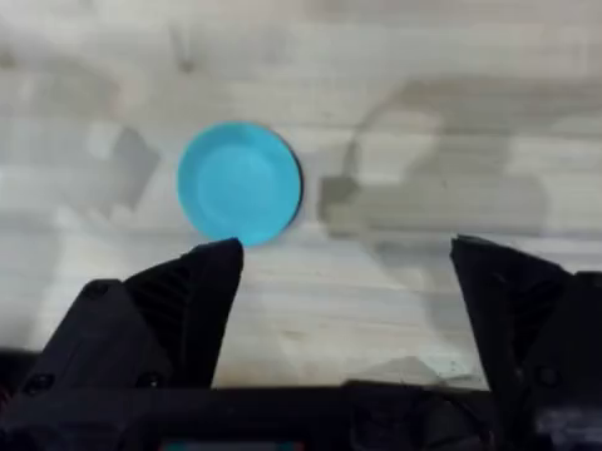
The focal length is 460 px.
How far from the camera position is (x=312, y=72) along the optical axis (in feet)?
1.306

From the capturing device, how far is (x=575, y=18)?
35.1 centimetres

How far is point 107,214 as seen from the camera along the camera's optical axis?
46.1 cm

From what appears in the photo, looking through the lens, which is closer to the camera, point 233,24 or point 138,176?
point 233,24

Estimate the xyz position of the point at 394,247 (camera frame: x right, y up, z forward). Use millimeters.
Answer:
(86, -20, 416)

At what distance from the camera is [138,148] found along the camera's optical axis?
17.36 inches

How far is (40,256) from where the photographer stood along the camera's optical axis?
1.583ft

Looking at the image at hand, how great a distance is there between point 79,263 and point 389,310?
308 millimetres

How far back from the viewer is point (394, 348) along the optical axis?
0.436 metres

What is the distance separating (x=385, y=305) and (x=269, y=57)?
0.816ft

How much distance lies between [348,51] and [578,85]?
0.195 meters

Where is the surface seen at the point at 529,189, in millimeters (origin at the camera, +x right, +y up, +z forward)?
(199, 31, 384)

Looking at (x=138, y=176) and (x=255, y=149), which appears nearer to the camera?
(x=255, y=149)

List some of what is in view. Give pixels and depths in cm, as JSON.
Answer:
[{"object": "turquoise plate", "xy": [240, 182], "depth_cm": 42.6}]

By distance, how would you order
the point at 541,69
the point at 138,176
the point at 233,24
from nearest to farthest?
the point at 541,69 → the point at 233,24 → the point at 138,176

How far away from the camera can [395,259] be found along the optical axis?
1.372 feet

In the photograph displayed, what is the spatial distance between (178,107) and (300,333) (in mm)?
241

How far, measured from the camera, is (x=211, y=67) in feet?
1.356
